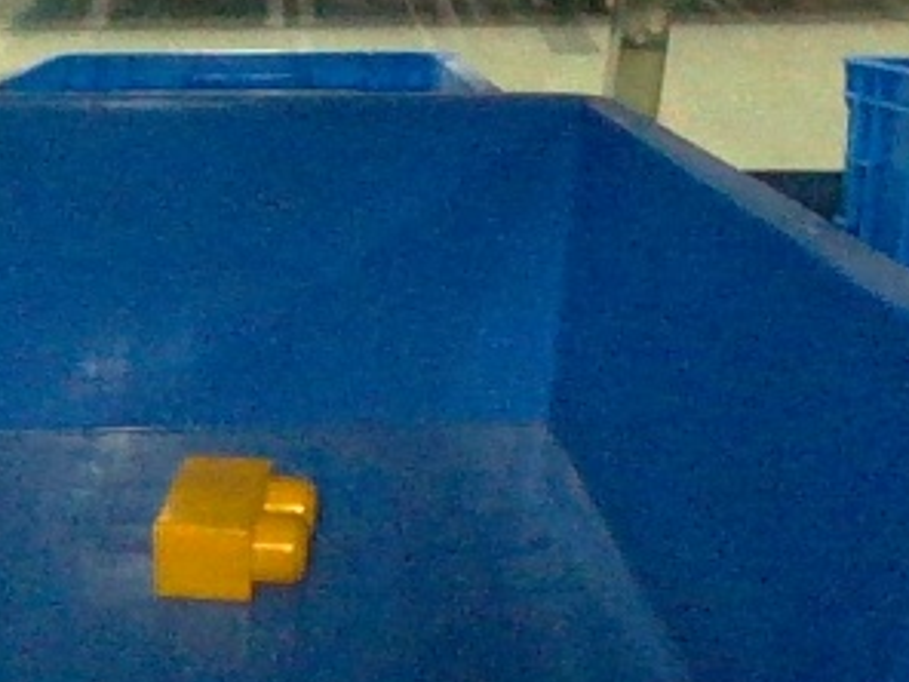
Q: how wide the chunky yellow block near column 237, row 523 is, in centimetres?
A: approx. 6.2 centimetres
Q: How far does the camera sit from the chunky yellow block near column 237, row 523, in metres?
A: approx. 0.482 metres
